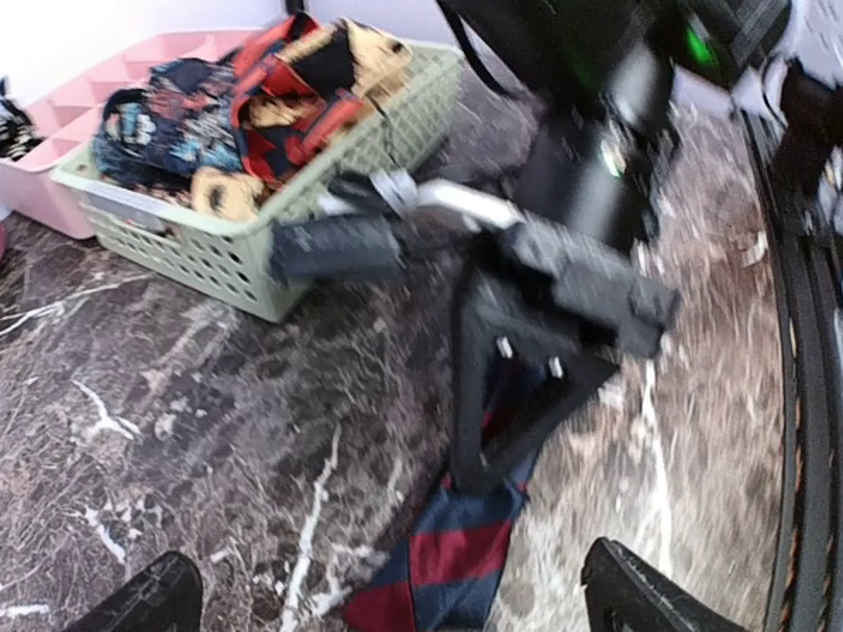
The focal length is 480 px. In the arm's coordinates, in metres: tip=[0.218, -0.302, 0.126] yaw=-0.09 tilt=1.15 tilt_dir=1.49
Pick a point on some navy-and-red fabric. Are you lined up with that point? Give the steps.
Navy-and-red fabric: at (440, 579)
Spot straight below the gripper: (398, 627)
Error right in the image ≈ 0.017 m
Error up in the image ≈ 0.018 m
Image right, in the arm's axes = (cos(yaw), sin(yaw)) = (cos(-0.09), sin(-0.09)) = (0.996, -0.090)
Image up, in the arm's axes = (-sin(yaw), cos(yaw)) = (0.090, 0.996)
Move = error right × image right + error up × image up = 0.017 × (0.996, -0.090) + 0.018 × (0.090, 0.996) = (0.019, 0.016) m
Goal = tip + move = (0.218, -0.302) + (0.019, 0.016) = (0.237, -0.286) m
Distance to move = √(0.019² + 0.016²) = 0.025 m
Lined up (within 0.02 m)? 0.025 ≥ 0.02, so no
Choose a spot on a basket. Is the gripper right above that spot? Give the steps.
Basket: at (212, 254)
Spot straight below the gripper: (398, 627)
Error right in the image ≈ -0.098 m
Error up in the image ≈ 0.179 m
Image right, in the arm's axes = (cos(yaw), sin(yaw)) = (cos(-0.09), sin(-0.09)) = (0.996, -0.090)
Image up, in the arm's axes = (-sin(yaw), cos(yaw)) = (0.090, 0.996)
Move = error right × image right + error up × image up = -0.098 × (0.996, -0.090) + 0.179 × (0.090, 0.996) = (-0.081, 0.187) m
Goal = tip + move = (0.218, -0.302) + (-0.081, 0.187) = (0.137, -0.115) m
Distance to move = √((-0.081)² + 0.187²) = 0.204 m
Lined up (within 0.02 m)? 0.204 ≥ 0.02, so no
